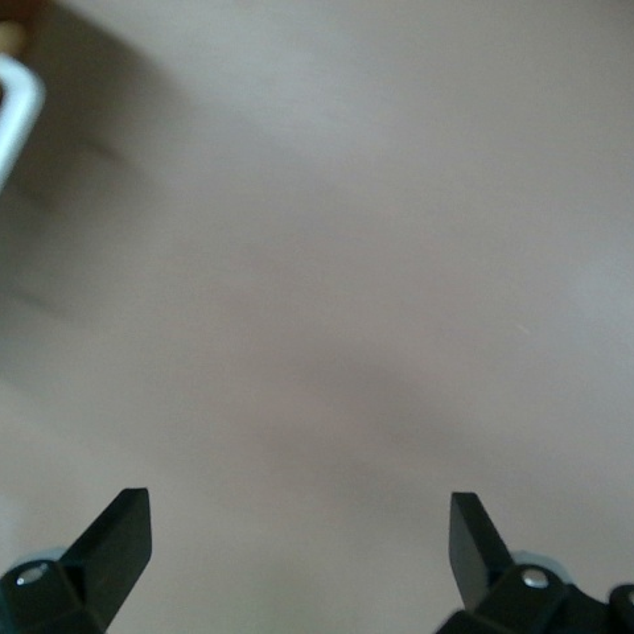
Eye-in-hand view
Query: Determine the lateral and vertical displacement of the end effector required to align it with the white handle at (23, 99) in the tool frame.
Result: left by 21.9 centimetres and up by 19.6 centimetres
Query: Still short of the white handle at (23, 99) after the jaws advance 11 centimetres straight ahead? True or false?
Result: true
